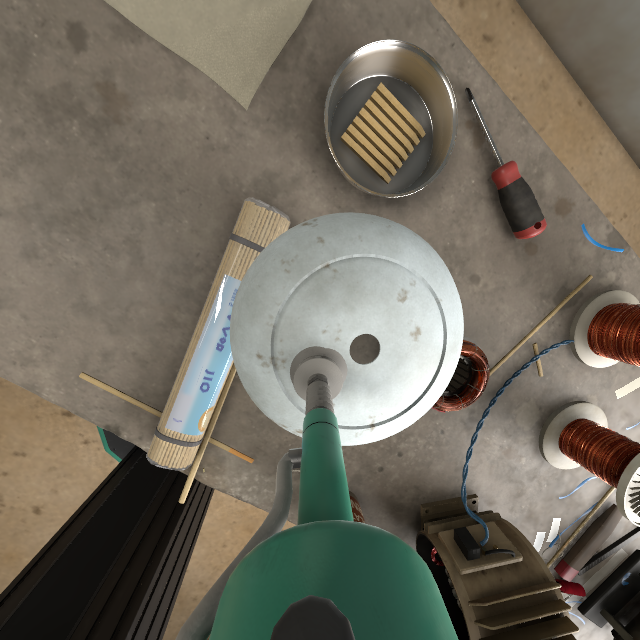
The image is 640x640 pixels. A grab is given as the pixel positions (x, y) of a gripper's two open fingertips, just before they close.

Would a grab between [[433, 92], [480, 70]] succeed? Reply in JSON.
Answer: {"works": false, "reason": "misses"}

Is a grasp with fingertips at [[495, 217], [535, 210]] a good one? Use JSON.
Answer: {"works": true}

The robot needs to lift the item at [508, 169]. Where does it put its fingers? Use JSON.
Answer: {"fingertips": [[479, 185], [518, 162]]}

